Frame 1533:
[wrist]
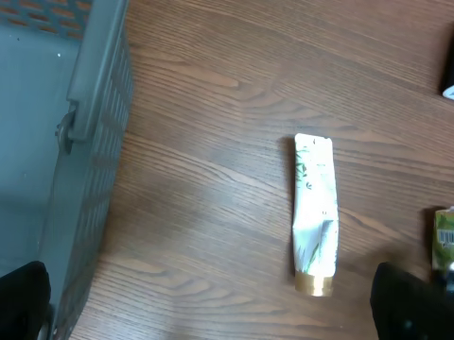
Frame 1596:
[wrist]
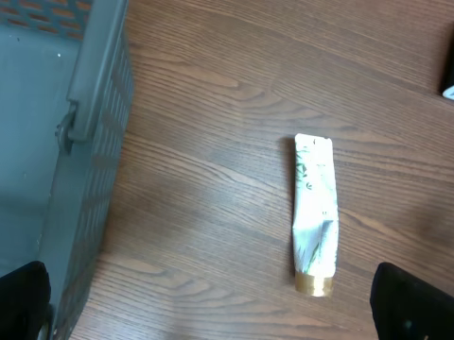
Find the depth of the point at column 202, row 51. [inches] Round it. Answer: 17 inches.
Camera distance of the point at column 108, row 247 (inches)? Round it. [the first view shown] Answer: 16 inches.
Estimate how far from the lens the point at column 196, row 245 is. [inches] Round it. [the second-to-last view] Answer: 17 inches.
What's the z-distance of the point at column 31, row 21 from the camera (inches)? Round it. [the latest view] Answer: 14 inches.
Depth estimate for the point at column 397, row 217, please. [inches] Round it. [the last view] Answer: 18 inches.
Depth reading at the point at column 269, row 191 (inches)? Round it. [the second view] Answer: 17 inches.
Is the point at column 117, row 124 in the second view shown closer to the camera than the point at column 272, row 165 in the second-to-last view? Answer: Yep.
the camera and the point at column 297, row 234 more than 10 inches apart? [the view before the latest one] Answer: Yep.
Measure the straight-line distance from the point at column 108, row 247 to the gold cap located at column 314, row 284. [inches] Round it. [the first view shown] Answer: 11 inches.
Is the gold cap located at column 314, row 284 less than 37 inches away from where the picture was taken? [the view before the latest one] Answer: Yep.
